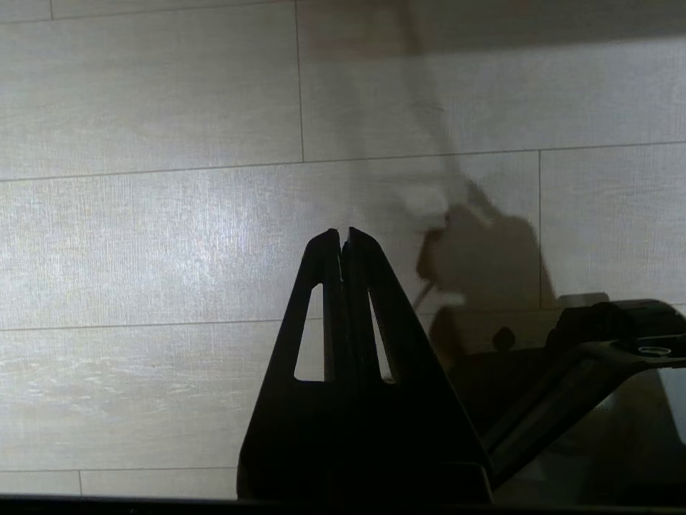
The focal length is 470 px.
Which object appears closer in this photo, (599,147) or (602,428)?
(602,428)

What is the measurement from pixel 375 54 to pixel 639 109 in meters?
0.319

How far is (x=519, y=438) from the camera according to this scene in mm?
392

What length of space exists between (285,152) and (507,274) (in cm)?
31.3

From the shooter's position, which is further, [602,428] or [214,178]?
[214,178]

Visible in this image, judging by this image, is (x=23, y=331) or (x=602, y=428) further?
(x=23, y=331)

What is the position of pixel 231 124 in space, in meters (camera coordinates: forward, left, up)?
(0.570, 0.139, 0.165)

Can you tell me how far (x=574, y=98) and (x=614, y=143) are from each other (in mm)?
72

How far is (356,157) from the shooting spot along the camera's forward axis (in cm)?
57.8

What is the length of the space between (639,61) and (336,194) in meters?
0.384

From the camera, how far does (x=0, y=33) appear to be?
1.808 ft

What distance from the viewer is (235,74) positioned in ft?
1.856

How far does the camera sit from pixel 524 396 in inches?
16.99

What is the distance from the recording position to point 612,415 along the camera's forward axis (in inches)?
14.10

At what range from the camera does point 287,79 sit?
0.568 metres

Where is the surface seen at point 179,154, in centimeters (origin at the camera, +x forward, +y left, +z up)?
(57.0, 20.5, 13.0)

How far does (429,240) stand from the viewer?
0.589m

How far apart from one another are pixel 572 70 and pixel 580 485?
456mm

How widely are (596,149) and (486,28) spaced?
19.5 centimetres

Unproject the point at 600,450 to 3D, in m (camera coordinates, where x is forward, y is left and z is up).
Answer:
(0.361, -0.190, -0.144)

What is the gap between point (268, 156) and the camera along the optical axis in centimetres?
57.4
